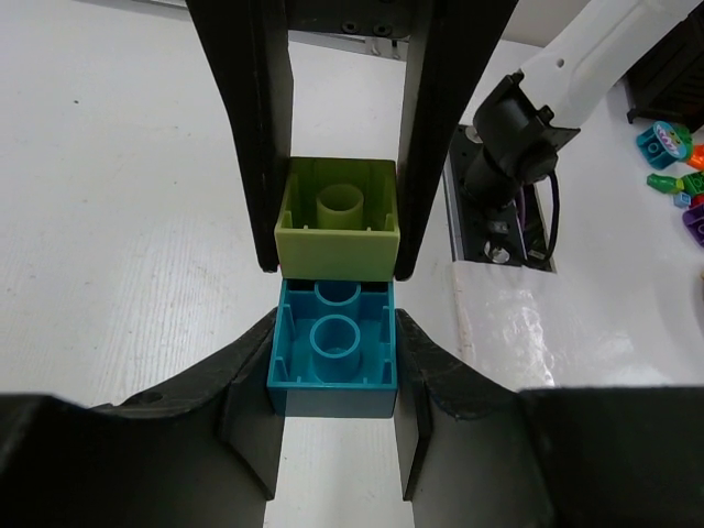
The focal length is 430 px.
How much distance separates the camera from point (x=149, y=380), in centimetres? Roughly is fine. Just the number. 35
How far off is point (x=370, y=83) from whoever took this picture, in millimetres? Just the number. 568
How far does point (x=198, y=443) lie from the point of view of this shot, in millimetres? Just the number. 61
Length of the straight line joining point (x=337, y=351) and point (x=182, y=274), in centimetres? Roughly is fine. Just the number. 32
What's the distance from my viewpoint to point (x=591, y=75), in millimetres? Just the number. 340
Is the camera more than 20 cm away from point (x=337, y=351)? No.
